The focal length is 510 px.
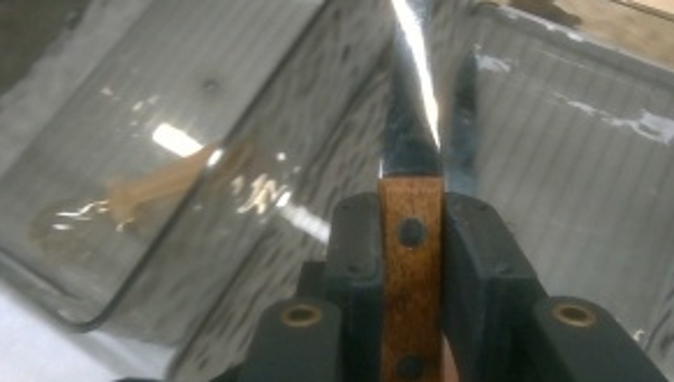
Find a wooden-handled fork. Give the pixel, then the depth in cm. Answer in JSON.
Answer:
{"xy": [408, 304], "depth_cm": 8.5}

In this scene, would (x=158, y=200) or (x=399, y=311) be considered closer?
(x=399, y=311)

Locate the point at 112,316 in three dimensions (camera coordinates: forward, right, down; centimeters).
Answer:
(17.5, -7.6, 4.3)

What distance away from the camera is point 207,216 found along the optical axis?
204 mm

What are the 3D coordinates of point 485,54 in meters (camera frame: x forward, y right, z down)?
(0.283, 0.084, -0.078)

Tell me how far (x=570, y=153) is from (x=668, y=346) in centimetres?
10.3

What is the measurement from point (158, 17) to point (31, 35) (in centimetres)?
7.2

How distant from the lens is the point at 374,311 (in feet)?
0.230

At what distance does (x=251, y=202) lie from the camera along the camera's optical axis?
234 mm

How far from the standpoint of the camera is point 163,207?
26.9cm

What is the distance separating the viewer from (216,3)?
322 millimetres

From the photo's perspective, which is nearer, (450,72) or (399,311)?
(399,311)

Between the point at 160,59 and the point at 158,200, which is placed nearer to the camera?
the point at 158,200

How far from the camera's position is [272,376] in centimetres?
5.7

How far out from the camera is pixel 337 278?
0.234ft

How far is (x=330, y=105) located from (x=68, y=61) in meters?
0.159

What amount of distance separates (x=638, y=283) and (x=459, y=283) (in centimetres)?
19.4

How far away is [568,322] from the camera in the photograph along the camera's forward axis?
6.4 cm
